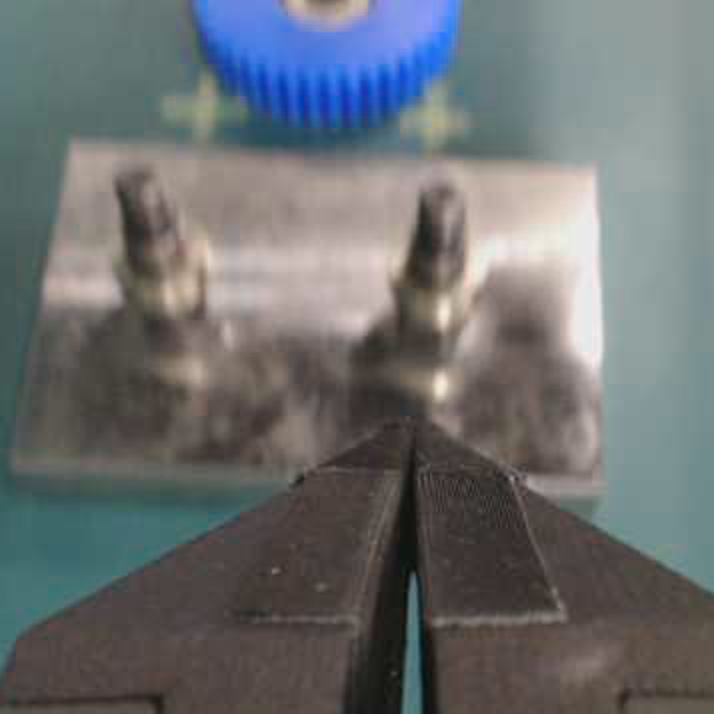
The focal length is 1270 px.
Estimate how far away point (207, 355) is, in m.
0.33
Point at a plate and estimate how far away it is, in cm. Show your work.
Pixel: (323, 187)
Endpoints: (38, 304), (603, 339)
Apparent size = √((603 − 38)² + (339 − 304)²) = 566 px
Actual size ≈ 14.8 cm
Distance = focal length × actual size / apparent size = 1270 × 14.8 / 566 = 33.2 cm
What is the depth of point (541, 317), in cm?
33.6
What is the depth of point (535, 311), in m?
0.34
